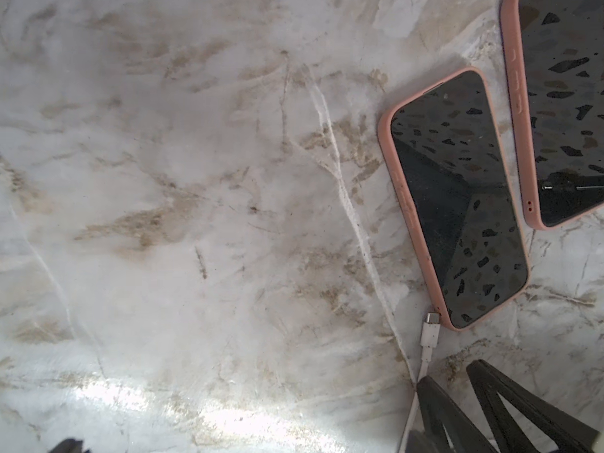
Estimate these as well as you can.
depth from camera for the spot at (278, 420)
Give it in inches.
Answer:
8.2 inches
Which is nearer to the camera, would you say: the spot at (524, 236) or the spot at (399, 285)?
Answer:
the spot at (399, 285)
Check: the spot at (139, 42) nearer than 3 inches to camera?
Answer:
no
Could you estimate how much farther the spot at (343, 446) is from the camera than the spot at (232, 384)? Give it in inches.
Answer:
1.3 inches
